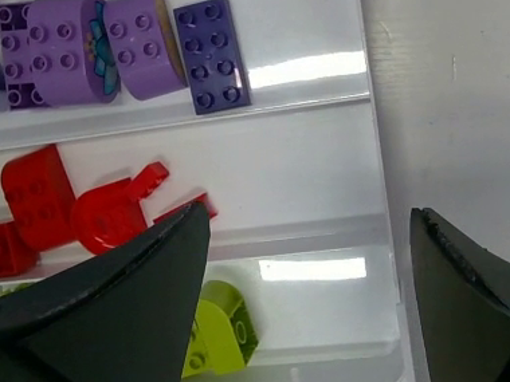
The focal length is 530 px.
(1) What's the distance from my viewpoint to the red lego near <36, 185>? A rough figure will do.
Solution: That's 12 inches.
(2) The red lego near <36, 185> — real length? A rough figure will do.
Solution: Looks like 2 inches.
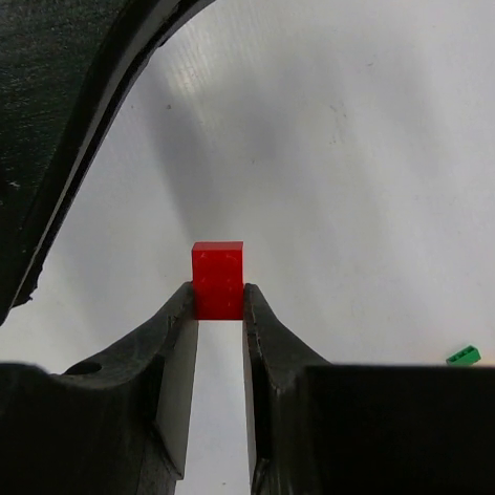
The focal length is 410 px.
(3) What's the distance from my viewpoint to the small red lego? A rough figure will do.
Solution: That's 5 inches.
